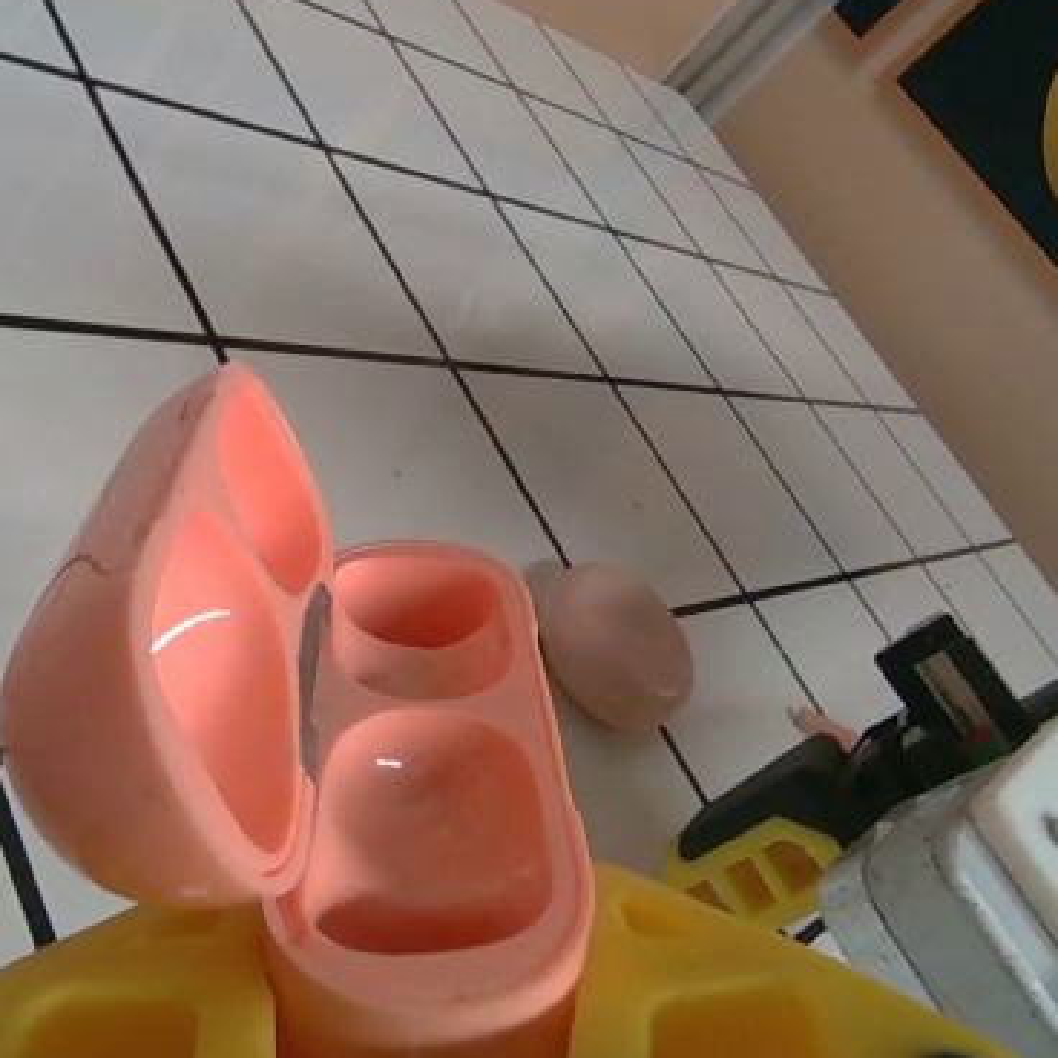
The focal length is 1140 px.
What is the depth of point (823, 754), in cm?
23.9
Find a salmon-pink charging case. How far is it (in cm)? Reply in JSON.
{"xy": [291, 725], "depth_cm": 8.0}
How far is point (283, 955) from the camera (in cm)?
6.9
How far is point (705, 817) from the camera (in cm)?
24.3
